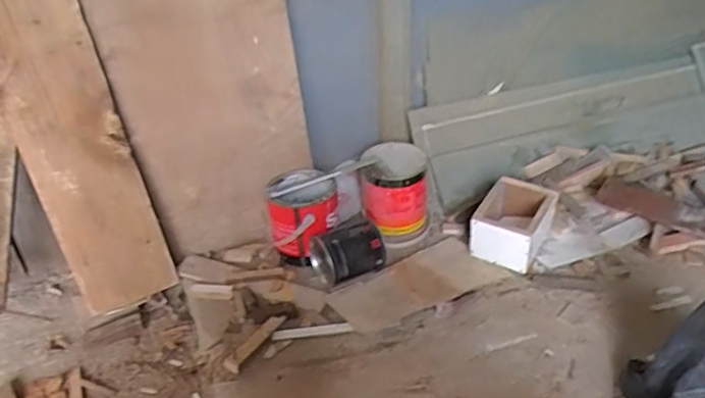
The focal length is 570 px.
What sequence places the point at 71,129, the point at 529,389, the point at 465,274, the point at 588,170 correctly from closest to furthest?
the point at 529,389, the point at 71,129, the point at 465,274, the point at 588,170

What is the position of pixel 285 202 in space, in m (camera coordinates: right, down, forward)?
(-0.139, 0.007, 1.188)

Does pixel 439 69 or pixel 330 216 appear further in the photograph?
pixel 439 69

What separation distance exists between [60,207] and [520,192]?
35.74 inches

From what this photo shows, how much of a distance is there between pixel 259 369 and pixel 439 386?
30.6cm

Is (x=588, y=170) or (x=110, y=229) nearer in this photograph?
(x=110, y=229)

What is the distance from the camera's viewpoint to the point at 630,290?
3.599ft

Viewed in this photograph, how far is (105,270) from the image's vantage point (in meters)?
1.146

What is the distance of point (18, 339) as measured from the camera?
3.733 feet

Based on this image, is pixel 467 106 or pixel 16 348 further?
pixel 467 106

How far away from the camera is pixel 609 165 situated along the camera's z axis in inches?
56.61

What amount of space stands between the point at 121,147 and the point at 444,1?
0.796 meters

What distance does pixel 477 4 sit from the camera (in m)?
1.388

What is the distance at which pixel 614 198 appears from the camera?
130.6 centimetres

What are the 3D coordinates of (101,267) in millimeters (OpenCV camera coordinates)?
(-501, 137, 1141)

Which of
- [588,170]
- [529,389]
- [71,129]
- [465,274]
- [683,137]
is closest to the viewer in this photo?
[529,389]

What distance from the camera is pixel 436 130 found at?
1.364 m

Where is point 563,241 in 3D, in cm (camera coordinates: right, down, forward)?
(45.2, 9.0, 122.2)

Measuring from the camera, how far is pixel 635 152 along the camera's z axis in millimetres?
1478

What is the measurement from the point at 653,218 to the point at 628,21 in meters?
0.573

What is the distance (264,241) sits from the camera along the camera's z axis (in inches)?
50.86

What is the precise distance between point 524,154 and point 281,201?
0.615 m

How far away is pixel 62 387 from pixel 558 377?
857mm
